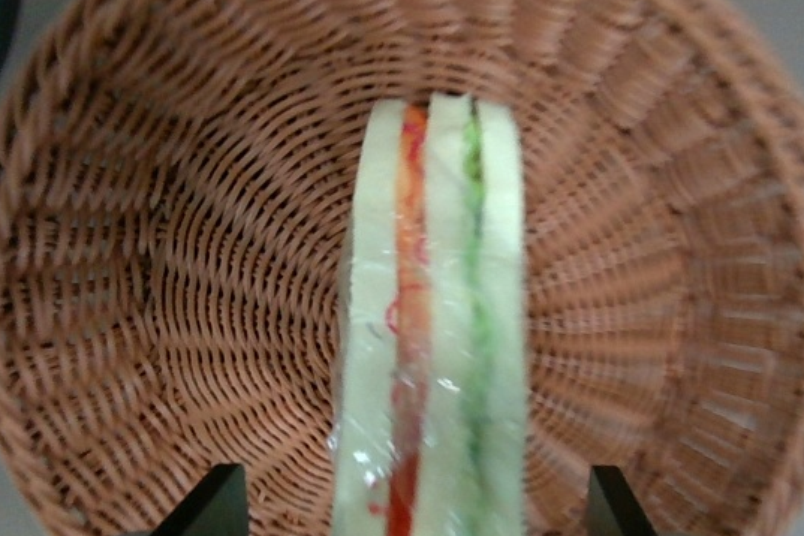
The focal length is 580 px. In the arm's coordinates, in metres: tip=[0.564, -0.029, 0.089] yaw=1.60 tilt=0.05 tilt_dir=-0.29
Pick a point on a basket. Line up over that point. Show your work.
Basket: pixel (169, 156)
Going straight down, the gripper lands at: (422, 473)
Gap right in the image: about -0.098 m
Gap up in the image: about 0.089 m
Image right, in the arm's axes = (cos(yaw), sin(yaw)) = (cos(1.60), sin(1.60)) = (-0.029, 1.000)
Image up, in the arm's axes = (-sin(yaw), cos(yaw)) = (-1.000, -0.029)
Move = gap right * image right + gap up * image up = -0.098 * (-0.029, 1.000) + 0.089 * (-1.000, -0.029) = (-0.086, -0.101) m
Goal = tip + move = (0.564, -0.029) + (-0.086, -0.101) = (0.478, -0.130) m
Distance to move = sqrt((-0.086)^2 + (-0.101)^2) = 0.133 m
Lined up already (within 0.02 m)? 0.133 >= 0.02, so no
